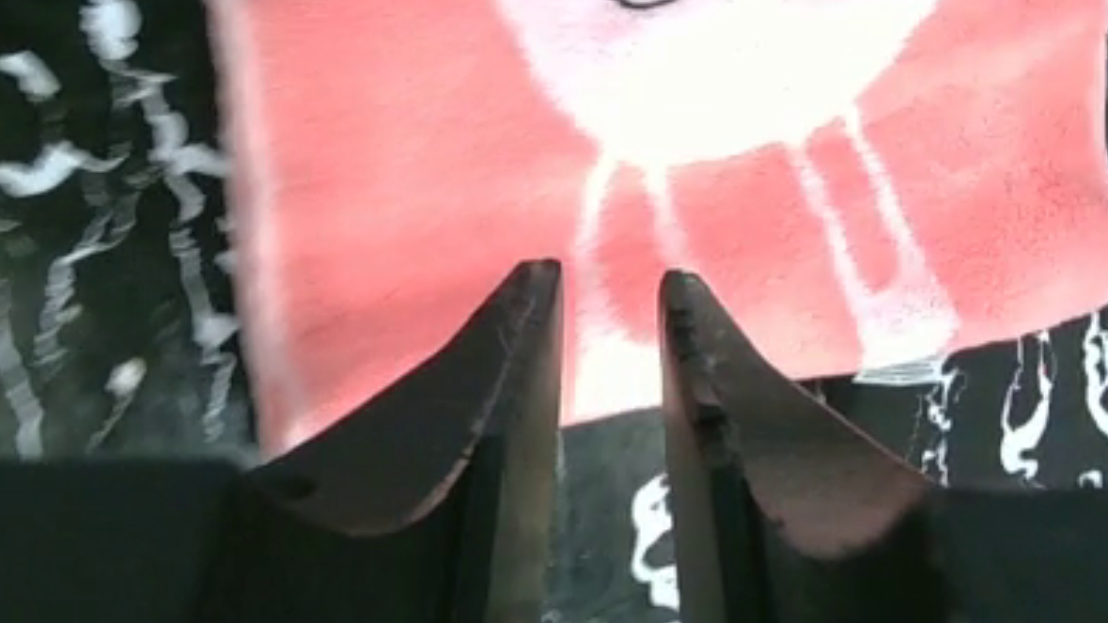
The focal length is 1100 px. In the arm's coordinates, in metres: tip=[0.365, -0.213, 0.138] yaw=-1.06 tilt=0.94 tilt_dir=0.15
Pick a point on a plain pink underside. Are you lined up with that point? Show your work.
Plain pink underside: at (404, 164)
Spot straight below the gripper: (404, 242)
Error right in the picture ≈ -0.001 m
Error up in the picture ≈ 0.017 m
Picture right, in the arm's axes = (cos(yaw), sin(yaw)) = (cos(-1.06), sin(-1.06)) = (0.489, -0.872)
Picture up, in the arm's axes = (-sin(yaw), cos(yaw)) = (0.872, 0.489)
Move = error right × picture right + error up × picture up = -0.001 × (0.489, -0.872) + 0.017 × (0.872, 0.489) = (0.014, 0.009) m
New position = tip + move = (0.365, -0.213) + (0.014, 0.009) = (0.379, -0.204) m
Distance to move = √(0.014² + 0.009²) = 0.017 m
Lined up (within 0.02 m)? 0.017 < 0.02, so yes
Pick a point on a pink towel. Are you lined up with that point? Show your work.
Pink towel: at (830, 108)
Spot straight below the gripper: (404, 242)
Error right in the picture ≈ 0.110 m
Error up in the picture ≈ 0.032 m
Picture right, in the arm's axes = (cos(yaw), sin(yaw)) = (cos(-1.06), sin(-1.06)) = (0.489, -0.872)
Picture up, in the arm's axes = (-sin(yaw), cos(yaw)) = (0.872, 0.489)
Move = error right × picture right + error up × picture up = 0.110 × (0.489, -0.872) + 0.032 × (0.872, 0.489) = (0.082, -0.080) m
New position = tip + move = (0.365, -0.213) + (0.082, -0.080) = (0.447, -0.293) m
Distance to move = √(0.082² + (-0.080)²) = 0.115 m
Lined up (within 0.02 m)? 0.115 ≥ 0.02, so no
